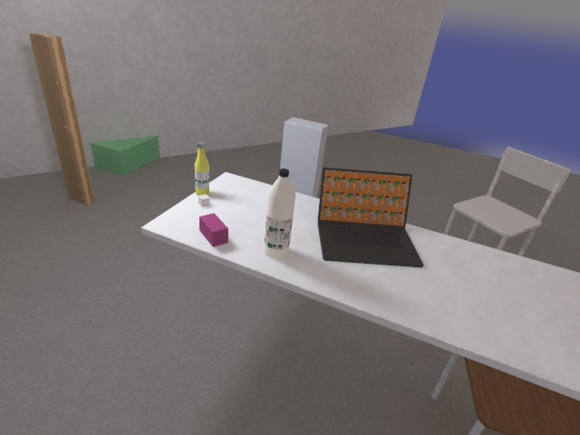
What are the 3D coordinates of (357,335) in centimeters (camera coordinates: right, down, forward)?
(39.1, 68.7, 215.9)

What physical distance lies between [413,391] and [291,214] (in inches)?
50.83

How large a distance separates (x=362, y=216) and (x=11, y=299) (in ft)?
6.83

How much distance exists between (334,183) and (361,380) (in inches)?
42.90

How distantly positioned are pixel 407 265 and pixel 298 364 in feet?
3.15

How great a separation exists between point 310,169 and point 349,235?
1336 mm

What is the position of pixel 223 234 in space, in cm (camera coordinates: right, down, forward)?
(-23.4, 5.8, 127.7)

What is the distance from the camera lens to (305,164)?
267.5 centimetres

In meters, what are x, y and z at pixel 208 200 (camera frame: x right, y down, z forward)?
(-0.336, -0.070, 1.505)

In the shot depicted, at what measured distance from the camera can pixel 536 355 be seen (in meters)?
1.02

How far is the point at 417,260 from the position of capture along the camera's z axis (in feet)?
4.33

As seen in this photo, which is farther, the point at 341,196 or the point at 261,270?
the point at 341,196

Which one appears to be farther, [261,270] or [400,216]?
[400,216]

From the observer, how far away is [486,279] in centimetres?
128.6

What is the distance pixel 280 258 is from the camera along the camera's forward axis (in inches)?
49.75

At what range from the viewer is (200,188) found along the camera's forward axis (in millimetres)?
1552

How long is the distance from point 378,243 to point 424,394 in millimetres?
1000

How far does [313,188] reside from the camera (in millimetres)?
2740

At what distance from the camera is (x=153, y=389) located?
1.74 metres

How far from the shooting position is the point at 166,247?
2664 mm
